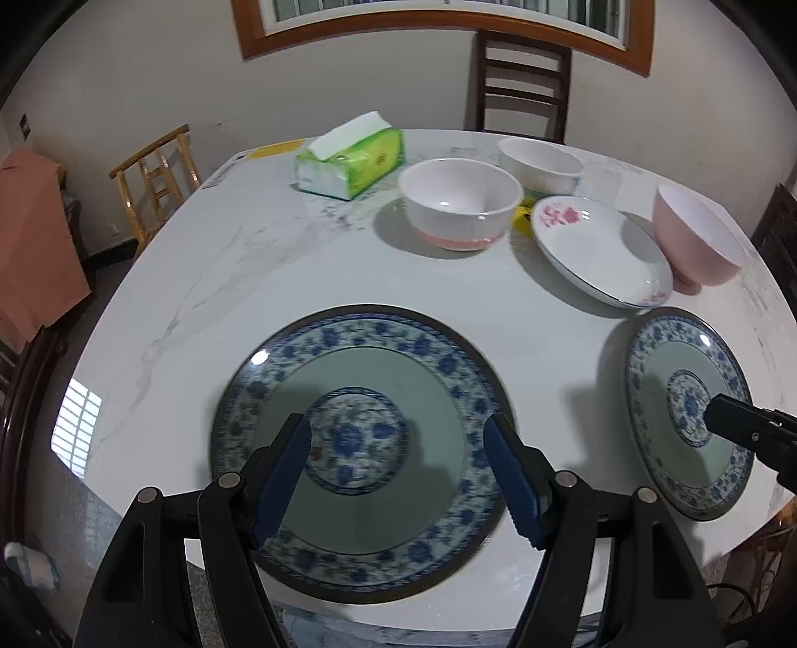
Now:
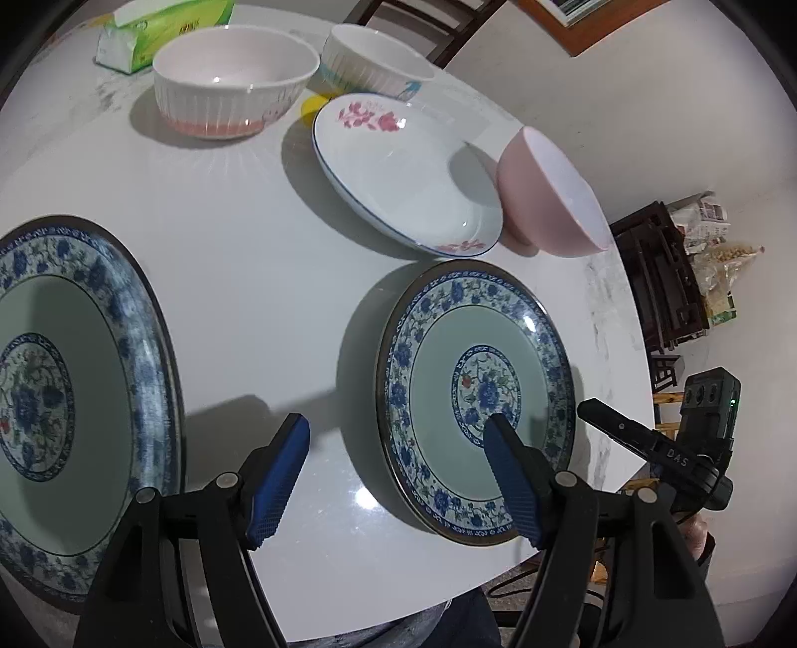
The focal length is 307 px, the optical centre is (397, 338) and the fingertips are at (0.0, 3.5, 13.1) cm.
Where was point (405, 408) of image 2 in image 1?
[642, 417]
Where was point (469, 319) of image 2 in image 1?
[668, 352]
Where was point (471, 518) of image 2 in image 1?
[690, 500]
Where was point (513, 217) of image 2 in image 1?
[676, 265]
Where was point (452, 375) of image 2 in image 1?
[666, 394]
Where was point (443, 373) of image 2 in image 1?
[660, 393]
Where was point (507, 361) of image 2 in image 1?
[699, 379]
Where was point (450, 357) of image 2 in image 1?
[662, 381]
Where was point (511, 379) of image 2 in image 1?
[704, 392]
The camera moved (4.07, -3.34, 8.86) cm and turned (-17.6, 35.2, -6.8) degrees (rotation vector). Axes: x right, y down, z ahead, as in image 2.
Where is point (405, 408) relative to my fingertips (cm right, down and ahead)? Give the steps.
Match in image 1: (642, 417)
Lens distortion: too large to triangulate
Depth: about 16.8 cm
Right of the camera = (x - centre x) * depth / focal length = (405 - 397) * 16.8 / 307 = 0.4 cm
Down from the camera = (y - centre y) * depth / focal length = (408 - 338) * 16.8 / 307 = 3.8 cm
Offset = (right, down, depth) - fingertips = (0.4, 3.8, 16.8) - (0.0, 3.5, 13.1) = (0.4, 0.3, 3.7) cm
Is that point where the fingertips would close? no
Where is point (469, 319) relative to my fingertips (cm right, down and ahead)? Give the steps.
Match in image 1: (668, 352)
Lens distortion: too large to triangulate
Depth: about 21.9 cm
Right of the camera: about 5.3 cm
Down from the camera: about -1.3 cm
Offset = (right, down, depth) - fingertips = (5.3, -1.3, 21.9) - (0.0, 3.5, 13.1) = (5.3, -4.8, 8.8) cm
Is that point where the fingertips would close? no
